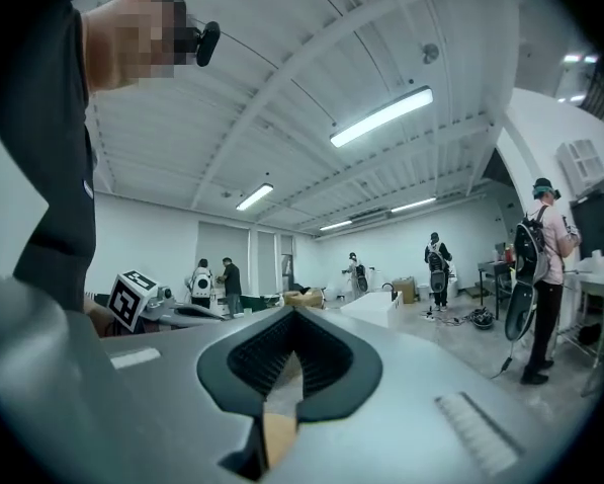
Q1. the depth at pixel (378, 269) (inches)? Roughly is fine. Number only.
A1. 189

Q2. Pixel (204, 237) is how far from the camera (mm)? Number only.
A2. 3544

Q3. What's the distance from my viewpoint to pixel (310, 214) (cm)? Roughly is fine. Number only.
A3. 457

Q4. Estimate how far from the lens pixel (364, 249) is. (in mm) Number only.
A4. 5175

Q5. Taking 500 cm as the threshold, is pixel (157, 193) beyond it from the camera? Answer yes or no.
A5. No.

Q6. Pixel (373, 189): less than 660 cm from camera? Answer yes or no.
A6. Yes.

